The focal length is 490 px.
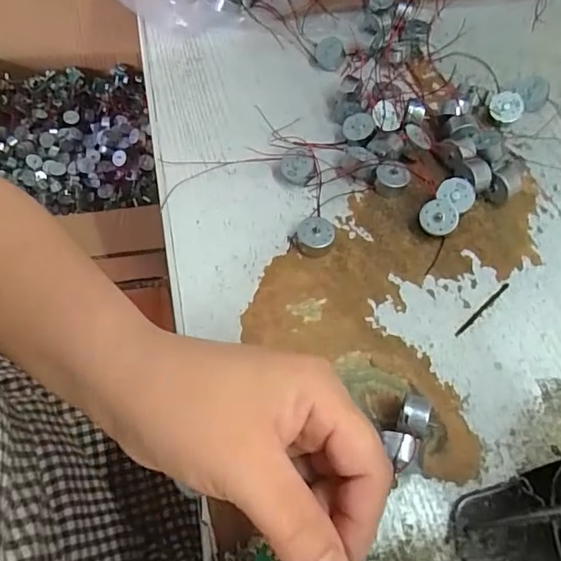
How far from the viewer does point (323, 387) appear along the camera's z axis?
7.39 inches

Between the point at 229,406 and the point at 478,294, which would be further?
the point at 478,294

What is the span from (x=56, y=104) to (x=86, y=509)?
65.8 cm

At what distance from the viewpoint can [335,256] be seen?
1.050 feet

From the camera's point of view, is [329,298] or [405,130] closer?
[329,298]

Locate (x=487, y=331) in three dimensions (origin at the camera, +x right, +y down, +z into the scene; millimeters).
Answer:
(122, 29, 299)

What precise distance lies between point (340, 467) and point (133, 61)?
796mm

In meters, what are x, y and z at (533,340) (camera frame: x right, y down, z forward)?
(0.148, 0.034, 0.297)

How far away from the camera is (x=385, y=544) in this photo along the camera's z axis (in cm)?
24.3

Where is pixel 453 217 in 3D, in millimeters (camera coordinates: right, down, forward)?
(110, -41, 315)

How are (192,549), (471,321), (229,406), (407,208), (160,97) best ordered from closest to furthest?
(229,406)
(471,321)
(407,208)
(160,97)
(192,549)

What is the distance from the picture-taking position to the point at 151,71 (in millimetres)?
398

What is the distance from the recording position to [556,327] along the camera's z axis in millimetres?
302

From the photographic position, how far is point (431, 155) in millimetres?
354

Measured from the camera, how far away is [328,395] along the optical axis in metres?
0.19

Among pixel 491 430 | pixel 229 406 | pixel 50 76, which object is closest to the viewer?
pixel 229 406

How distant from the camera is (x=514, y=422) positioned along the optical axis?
27.3 cm

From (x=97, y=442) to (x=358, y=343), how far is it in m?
0.27

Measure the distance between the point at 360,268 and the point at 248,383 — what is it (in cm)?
15.7

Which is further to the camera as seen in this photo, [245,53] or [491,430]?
[245,53]

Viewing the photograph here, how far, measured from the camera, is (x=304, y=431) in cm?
19.0

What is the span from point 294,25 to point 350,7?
57 mm

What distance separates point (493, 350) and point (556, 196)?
13.5 centimetres
